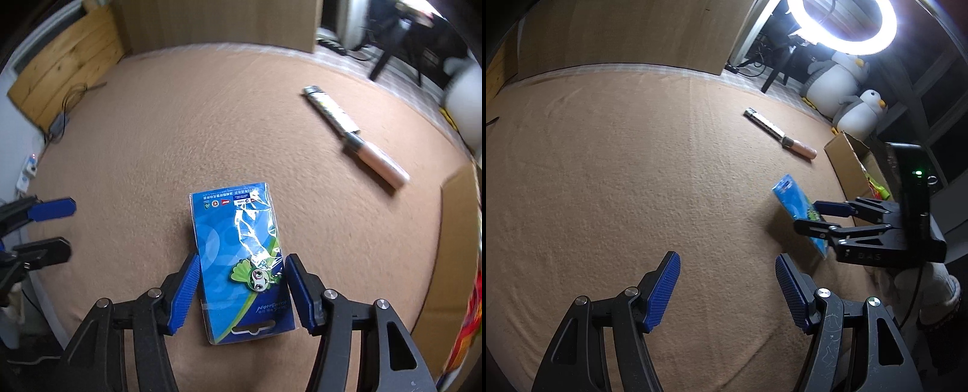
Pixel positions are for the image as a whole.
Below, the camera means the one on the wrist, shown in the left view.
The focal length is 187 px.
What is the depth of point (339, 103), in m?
0.177
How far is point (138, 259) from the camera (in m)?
0.146
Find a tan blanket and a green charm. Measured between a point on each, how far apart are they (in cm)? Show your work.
Tan blanket: pixel (180, 136), depth ~ 18.6 cm
Green charm: pixel (243, 273), depth ~ 11.3 cm
Offset in the image plane ~ 14.0 cm
Depth offset = 18.6 - 11.3 = 7.3 cm
Total distance = sqrt(offset in the image plane**2 + depth offset**2) = sqrt(14.0**2 + 7.3**2) = 15.8 cm
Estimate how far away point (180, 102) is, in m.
0.209
